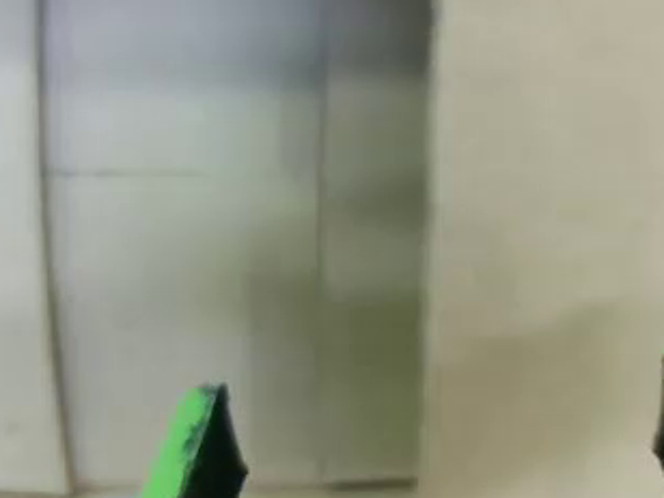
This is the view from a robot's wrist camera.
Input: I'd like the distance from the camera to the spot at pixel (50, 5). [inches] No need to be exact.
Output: Close to 10 in.
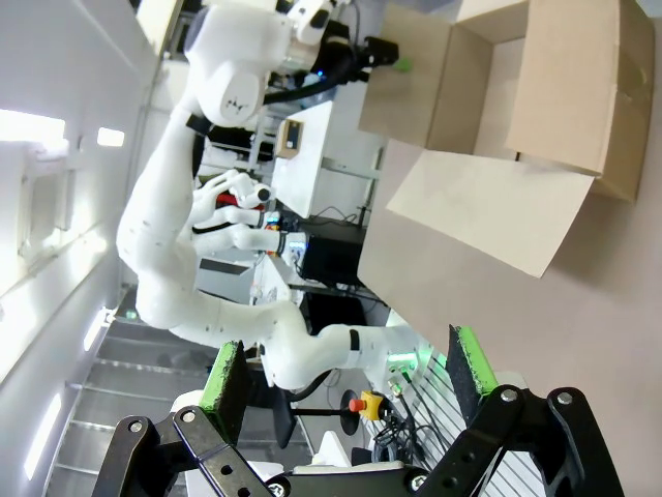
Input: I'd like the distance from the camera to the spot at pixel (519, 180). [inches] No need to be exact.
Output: Close to 16 in.
